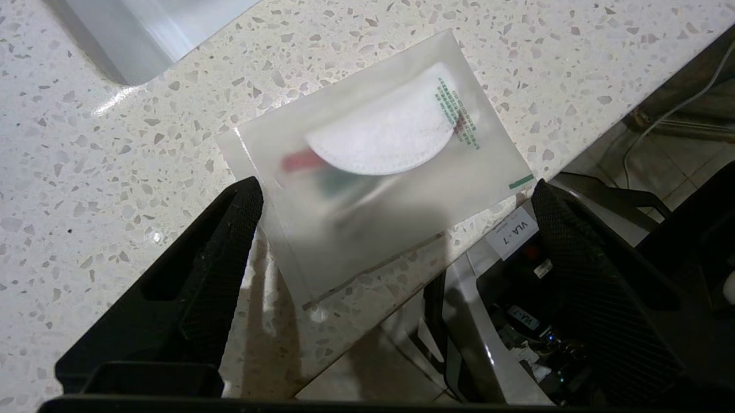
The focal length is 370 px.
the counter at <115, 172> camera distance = 141 millimetres
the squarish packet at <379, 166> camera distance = 139 millimetres
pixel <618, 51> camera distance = 148 millimetres
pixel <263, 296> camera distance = 136 millimetres
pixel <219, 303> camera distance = 99 millimetres
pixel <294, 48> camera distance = 147 millimetres
